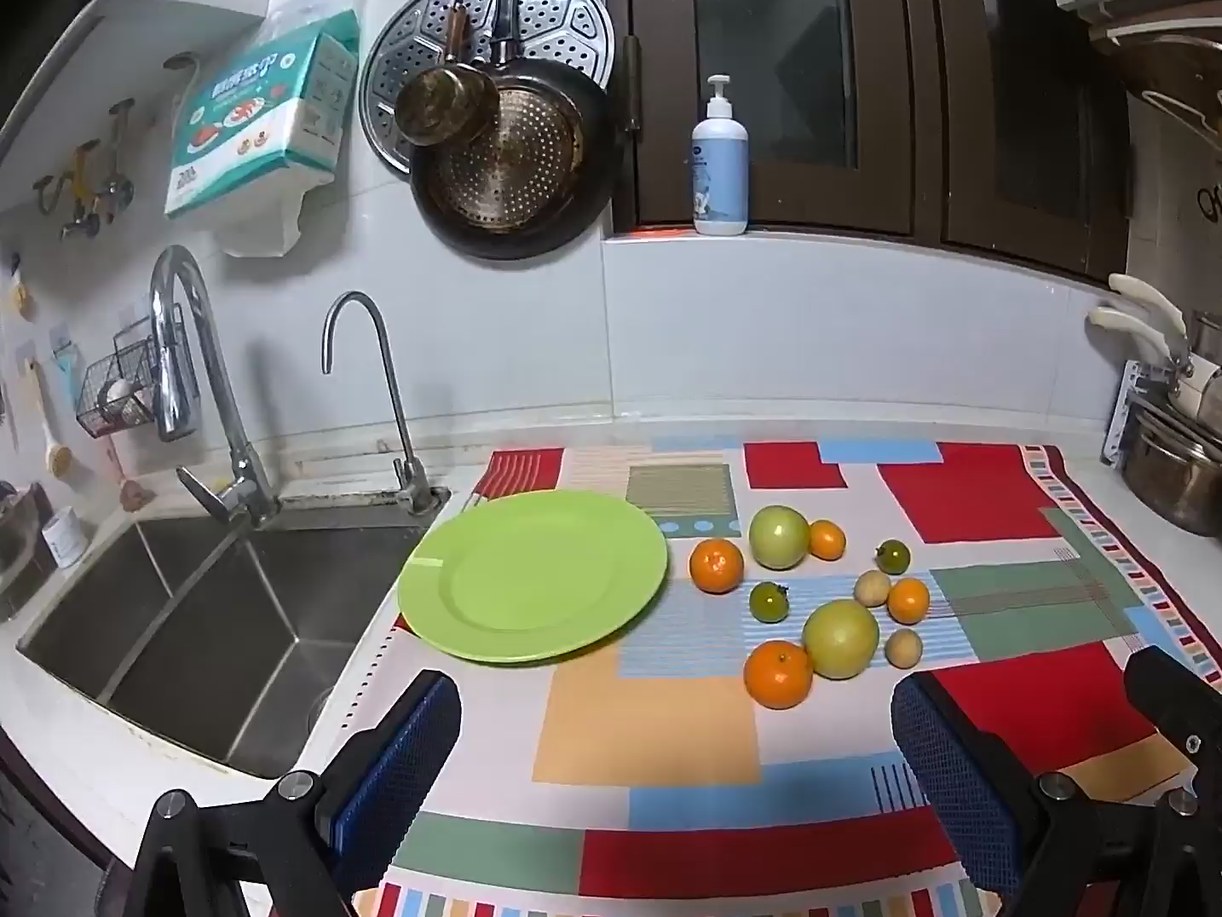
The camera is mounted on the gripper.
**Which way, right or left, should the small orange at column 827, row 539 be shifted to be centred horizontally in the image?**
Left.

**Tell me whether the large green fruit at column 839, row 637 is left or right of the green plate at column 533, row 573 in the image.**
Right.

**As seen in the frame, should the patterned cloth at column 648, row 731 be carried up or down to reach the small orange at column 827, row 539?**
Up.

